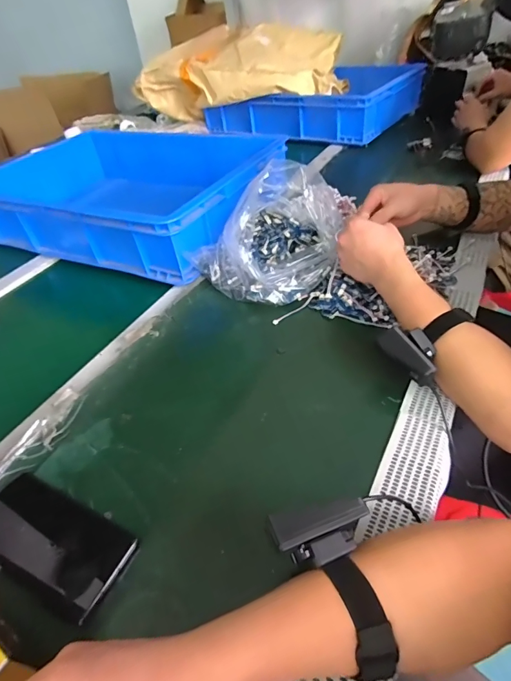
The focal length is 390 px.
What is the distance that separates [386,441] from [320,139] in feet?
3.275

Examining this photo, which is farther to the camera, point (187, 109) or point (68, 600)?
point (187, 109)

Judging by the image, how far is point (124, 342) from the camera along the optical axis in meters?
0.550

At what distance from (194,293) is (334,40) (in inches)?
42.72

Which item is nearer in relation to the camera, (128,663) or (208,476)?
(128,663)

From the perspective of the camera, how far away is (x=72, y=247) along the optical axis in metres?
0.748

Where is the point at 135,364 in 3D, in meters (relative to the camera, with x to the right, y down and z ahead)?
(-0.158, 0.031, 0.521)

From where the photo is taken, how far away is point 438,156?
101.9cm

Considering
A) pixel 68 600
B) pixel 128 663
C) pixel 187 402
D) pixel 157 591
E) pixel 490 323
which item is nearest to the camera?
pixel 128 663

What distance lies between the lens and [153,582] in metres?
0.341

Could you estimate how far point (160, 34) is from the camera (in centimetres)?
199.1

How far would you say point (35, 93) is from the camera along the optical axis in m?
1.937

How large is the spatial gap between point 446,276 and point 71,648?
624 millimetres

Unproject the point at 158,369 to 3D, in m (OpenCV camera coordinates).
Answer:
(-0.128, 0.038, 0.520)

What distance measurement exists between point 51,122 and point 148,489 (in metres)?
2.267

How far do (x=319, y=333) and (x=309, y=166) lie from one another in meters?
0.711

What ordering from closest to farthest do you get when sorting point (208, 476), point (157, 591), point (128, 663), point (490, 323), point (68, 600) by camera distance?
point (128, 663)
point (157, 591)
point (208, 476)
point (68, 600)
point (490, 323)

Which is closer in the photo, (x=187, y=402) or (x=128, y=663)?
(x=128, y=663)

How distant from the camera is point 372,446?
40.6 centimetres

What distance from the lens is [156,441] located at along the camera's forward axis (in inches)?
17.23

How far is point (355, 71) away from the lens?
137.2cm

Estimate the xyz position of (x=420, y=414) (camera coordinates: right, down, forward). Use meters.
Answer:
(0.181, 0.082, 0.432)

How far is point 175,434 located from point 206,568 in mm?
144
